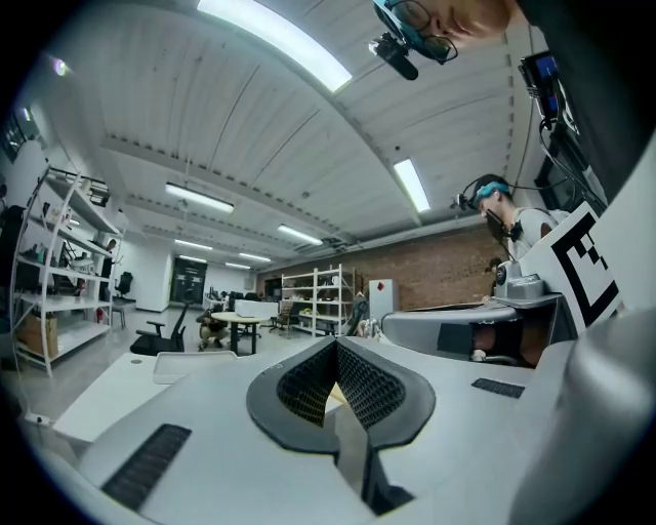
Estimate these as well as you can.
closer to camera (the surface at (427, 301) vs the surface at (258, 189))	The surface at (258, 189).
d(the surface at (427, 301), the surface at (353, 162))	9.9 ft.
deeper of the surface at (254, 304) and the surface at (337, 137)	The surface at (254, 304).
